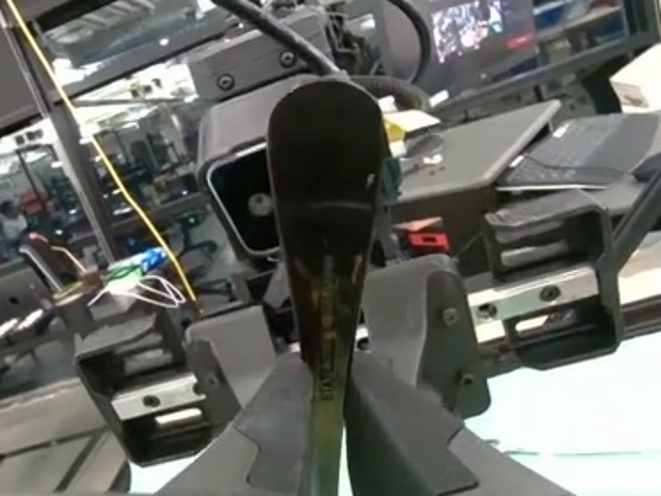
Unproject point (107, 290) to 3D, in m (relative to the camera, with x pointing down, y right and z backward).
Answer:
(0.163, -0.860, -2.132)

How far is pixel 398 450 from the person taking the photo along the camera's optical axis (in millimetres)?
69

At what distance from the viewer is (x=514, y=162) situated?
112.8 cm

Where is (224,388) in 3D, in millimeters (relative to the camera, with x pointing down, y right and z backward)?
(45, -34, -179)

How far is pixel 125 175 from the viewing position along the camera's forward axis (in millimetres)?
3408

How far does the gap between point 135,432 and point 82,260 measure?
2.591 m

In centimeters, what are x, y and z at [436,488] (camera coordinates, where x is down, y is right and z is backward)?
(2.5, 1.1, -6.1)

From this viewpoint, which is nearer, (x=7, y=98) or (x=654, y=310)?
(x=654, y=310)

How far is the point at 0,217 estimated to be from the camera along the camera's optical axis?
3323 millimetres

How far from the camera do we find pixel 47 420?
10.078 ft

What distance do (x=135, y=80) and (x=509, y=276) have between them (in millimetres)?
3496

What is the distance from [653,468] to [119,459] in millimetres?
2447

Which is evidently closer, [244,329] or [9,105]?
[244,329]

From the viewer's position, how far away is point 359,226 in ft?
0.303

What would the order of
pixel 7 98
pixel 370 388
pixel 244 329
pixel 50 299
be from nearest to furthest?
pixel 370 388, pixel 244 329, pixel 50 299, pixel 7 98

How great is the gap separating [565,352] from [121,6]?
11.456ft

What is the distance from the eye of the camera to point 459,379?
0.556 ft

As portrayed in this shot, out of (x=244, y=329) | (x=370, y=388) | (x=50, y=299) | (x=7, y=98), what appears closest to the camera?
(x=370, y=388)

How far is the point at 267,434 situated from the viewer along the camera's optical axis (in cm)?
7.0

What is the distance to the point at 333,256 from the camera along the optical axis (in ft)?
0.307

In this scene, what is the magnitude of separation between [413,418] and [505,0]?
1291 millimetres

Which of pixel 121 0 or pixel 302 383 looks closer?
pixel 302 383

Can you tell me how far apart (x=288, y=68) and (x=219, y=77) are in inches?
1.11
